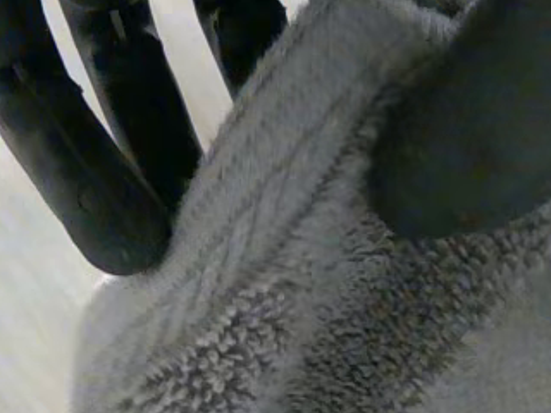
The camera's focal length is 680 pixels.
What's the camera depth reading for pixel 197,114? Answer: 68.6 cm from the camera.
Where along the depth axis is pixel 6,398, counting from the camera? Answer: About 58.7 cm from the camera.
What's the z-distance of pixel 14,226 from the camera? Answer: The depth is 62.2 cm.
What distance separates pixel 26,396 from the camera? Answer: About 59.1 cm from the camera.
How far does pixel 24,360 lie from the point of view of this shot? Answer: I'd estimate 59.7 cm.
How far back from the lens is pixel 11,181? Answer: I'd say 63.0 cm.
